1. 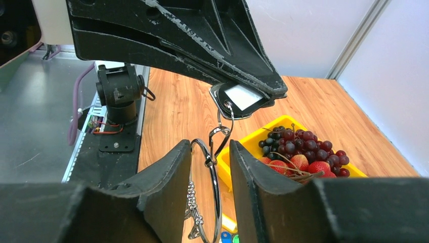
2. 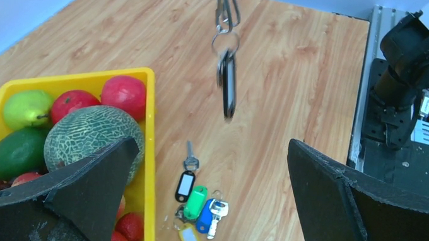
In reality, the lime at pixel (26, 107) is 0.070m wide.
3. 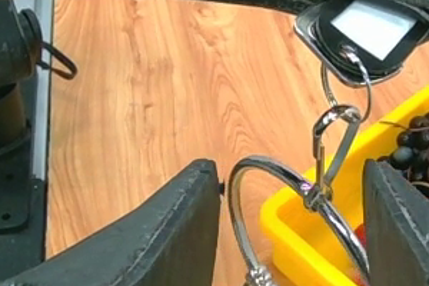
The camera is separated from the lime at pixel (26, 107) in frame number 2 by 0.390m.
